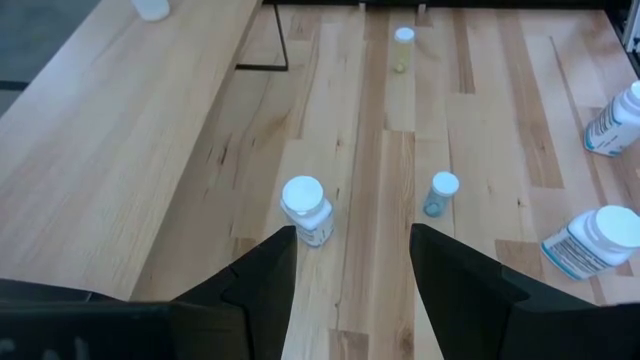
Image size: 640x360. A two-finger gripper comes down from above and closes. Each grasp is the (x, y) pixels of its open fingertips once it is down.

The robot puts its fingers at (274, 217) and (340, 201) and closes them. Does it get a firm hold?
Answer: Yes

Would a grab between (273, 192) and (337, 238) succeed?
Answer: Yes

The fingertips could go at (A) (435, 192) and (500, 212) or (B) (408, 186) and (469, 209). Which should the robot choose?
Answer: B

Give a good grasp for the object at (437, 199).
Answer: [[418, 187], [459, 206]]

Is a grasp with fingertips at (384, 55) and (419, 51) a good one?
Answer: Yes

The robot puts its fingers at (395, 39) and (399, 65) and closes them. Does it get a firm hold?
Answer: Yes

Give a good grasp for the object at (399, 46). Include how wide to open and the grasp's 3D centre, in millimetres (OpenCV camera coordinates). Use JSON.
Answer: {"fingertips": [[386, 50], [417, 53]], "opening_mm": 46, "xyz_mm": [116, -195, 477]}

